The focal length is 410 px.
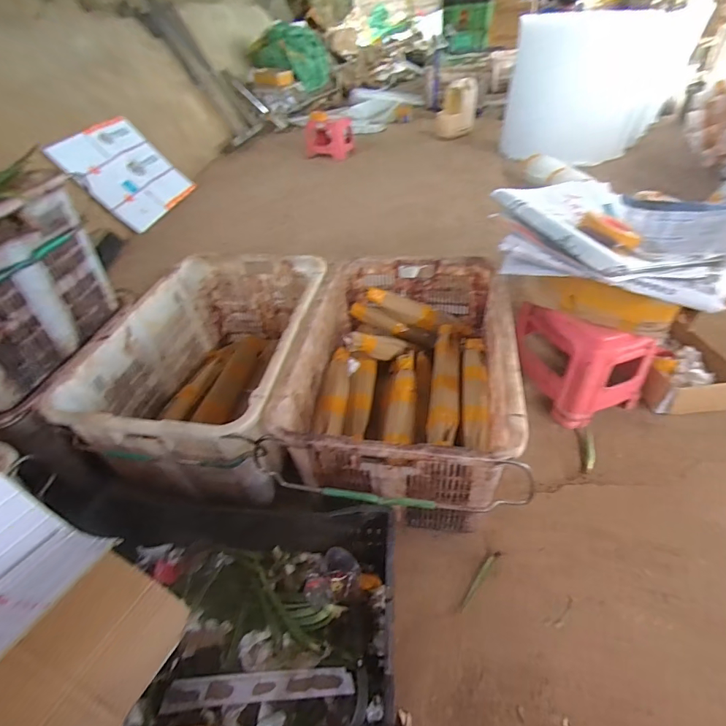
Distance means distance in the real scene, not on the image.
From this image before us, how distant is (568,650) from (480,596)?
0.169 metres

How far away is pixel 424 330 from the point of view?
1215 mm

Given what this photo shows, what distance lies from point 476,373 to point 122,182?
1.911 meters

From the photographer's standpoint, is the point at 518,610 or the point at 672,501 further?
the point at 672,501

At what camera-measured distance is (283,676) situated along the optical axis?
0.699 metres

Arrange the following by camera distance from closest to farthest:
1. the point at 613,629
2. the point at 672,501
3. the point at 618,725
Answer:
the point at 618,725, the point at 613,629, the point at 672,501

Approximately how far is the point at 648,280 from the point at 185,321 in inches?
45.38

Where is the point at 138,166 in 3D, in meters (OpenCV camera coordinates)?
(-1.120, -0.978, 2.036)

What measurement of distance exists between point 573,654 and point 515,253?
793 millimetres

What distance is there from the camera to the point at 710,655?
0.726 metres

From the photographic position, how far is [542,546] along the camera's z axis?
0.899 metres

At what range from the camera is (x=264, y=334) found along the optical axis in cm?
140.2

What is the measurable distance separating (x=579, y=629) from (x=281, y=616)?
0.561 meters

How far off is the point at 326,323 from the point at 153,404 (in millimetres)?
513

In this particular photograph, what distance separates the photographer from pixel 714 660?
2.363ft

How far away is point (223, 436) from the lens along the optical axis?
748mm

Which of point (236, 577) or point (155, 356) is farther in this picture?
point (155, 356)

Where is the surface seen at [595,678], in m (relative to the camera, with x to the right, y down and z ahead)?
(0.410, 0.556, 0.720)

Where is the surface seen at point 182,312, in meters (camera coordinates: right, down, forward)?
(-0.527, -0.148, 1.192)

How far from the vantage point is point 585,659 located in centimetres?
74.1

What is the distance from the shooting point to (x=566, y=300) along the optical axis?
0.968 metres

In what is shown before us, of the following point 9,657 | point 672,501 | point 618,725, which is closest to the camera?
point 9,657

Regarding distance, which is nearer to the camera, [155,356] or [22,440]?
[22,440]
